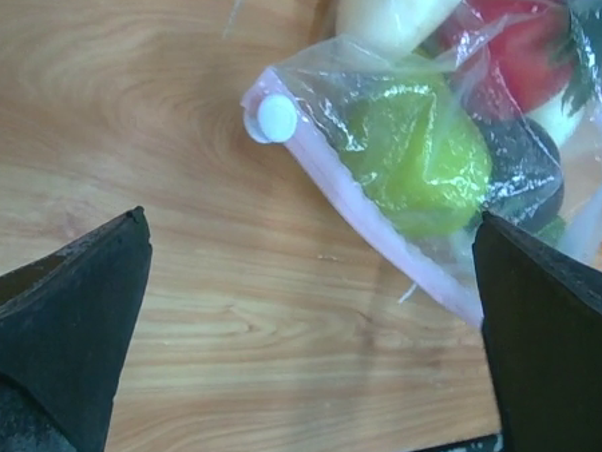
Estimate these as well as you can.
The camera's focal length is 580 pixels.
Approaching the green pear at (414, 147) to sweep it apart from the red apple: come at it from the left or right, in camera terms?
right
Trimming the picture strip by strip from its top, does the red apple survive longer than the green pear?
no
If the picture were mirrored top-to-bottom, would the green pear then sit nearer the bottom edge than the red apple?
no
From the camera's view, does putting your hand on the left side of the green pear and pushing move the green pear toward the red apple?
yes
